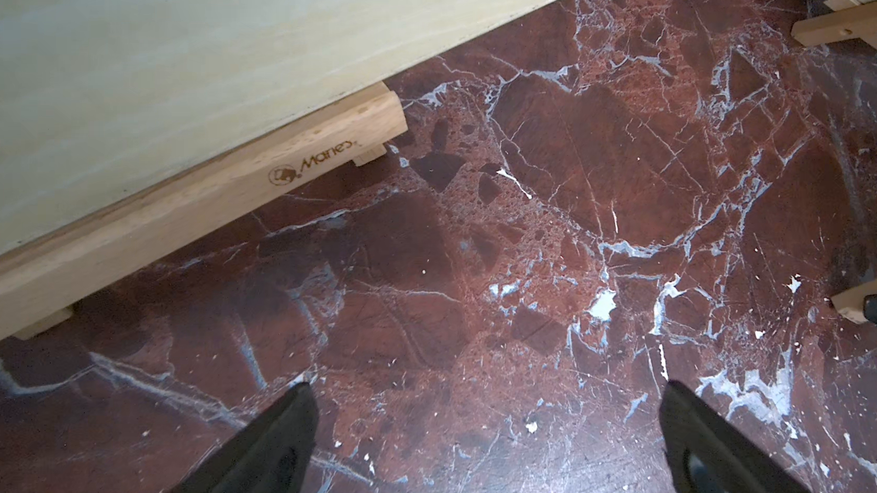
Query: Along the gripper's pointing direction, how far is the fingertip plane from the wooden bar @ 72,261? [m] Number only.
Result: 0.036
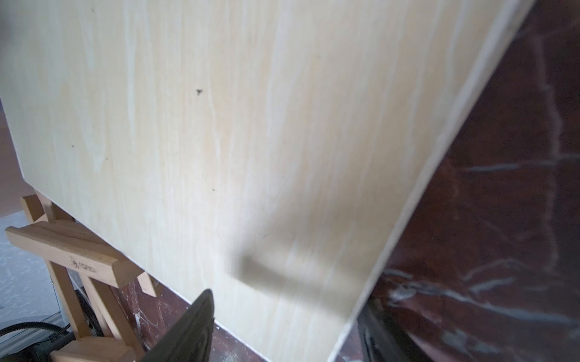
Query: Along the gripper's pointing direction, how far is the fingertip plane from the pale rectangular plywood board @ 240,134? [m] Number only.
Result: 0.018
